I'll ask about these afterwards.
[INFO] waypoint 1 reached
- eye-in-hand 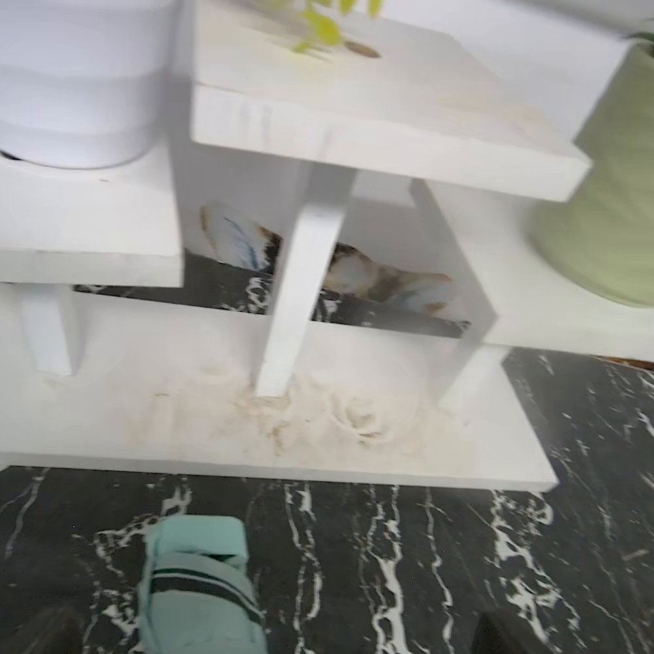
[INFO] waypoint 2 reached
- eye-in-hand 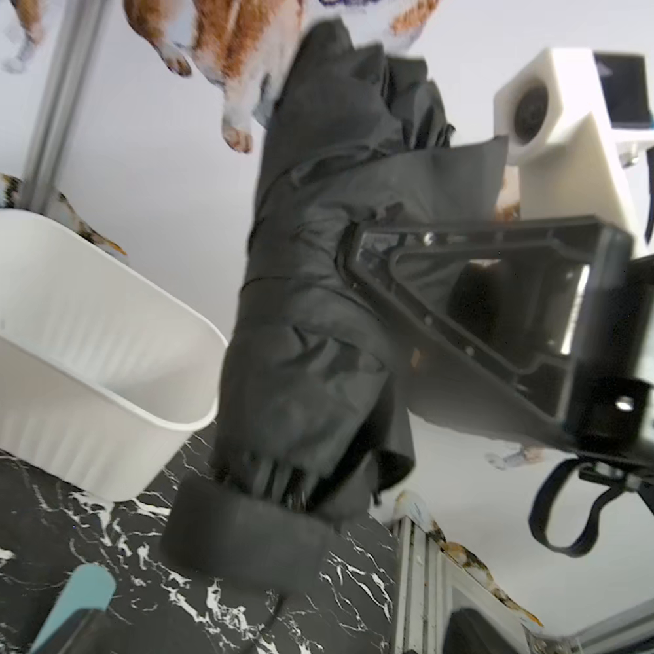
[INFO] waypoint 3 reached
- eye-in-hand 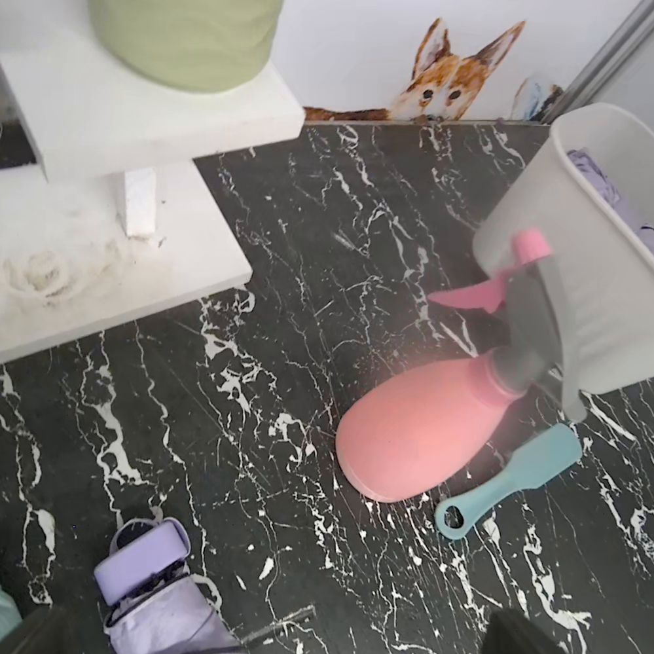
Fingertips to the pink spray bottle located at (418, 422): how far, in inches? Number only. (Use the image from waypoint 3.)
7.9
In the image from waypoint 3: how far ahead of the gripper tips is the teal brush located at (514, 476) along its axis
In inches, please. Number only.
9.6
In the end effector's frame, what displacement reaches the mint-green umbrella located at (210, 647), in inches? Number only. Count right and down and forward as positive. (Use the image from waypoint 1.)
[-1.3, +4.1, +2.6]
